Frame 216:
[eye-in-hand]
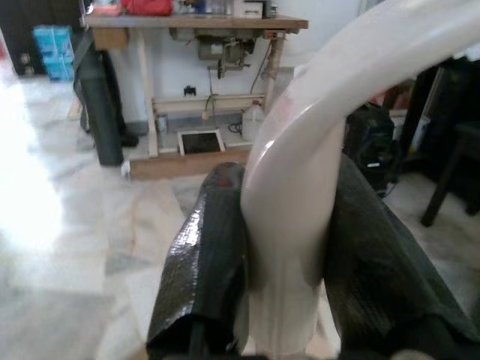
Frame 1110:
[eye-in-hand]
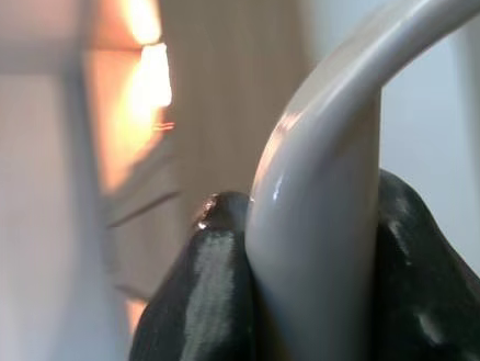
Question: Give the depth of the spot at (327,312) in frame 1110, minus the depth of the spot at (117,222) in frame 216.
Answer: -1123mm

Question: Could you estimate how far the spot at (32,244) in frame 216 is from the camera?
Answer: about 1071mm

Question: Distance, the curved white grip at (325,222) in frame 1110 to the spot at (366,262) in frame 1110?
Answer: about 10mm

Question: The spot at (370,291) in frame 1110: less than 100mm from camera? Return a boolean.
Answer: true

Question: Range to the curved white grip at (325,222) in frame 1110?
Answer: about 61mm

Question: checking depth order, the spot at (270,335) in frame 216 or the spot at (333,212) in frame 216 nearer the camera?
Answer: the spot at (333,212) in frame 216

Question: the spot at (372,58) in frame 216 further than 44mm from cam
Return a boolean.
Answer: true

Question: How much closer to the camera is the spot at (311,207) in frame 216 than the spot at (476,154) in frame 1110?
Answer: 778mm

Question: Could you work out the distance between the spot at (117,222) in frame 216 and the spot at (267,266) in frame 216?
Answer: about 1230mm

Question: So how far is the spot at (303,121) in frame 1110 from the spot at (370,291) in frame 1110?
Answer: about 28mm

